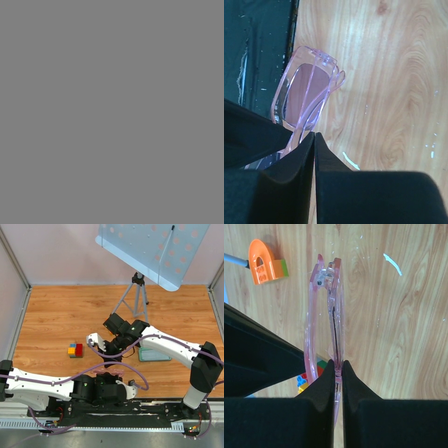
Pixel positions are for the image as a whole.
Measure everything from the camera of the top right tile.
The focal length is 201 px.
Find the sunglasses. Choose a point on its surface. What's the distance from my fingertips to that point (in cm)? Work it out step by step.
Where the fingertips would meet: pixel (314, 137), depth ≈ 14.9 cm
Sunglasses: pixel (306, 98), depth ≈ 15.5 cm
Forward = object depth - fingertip depth = 15.5 - 14.9 = 0.6 cm
Right of the fingertips ≈ -0.7 cm
Down from the fingertips ≈ -2.9 cm
Distance = √(forward² + right² + down²) = √(0.6² + (-0.7)² + (-2.9)²) = 3.0 cm
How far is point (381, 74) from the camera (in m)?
0.264
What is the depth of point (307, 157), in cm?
9.7
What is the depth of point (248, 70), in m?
0.315
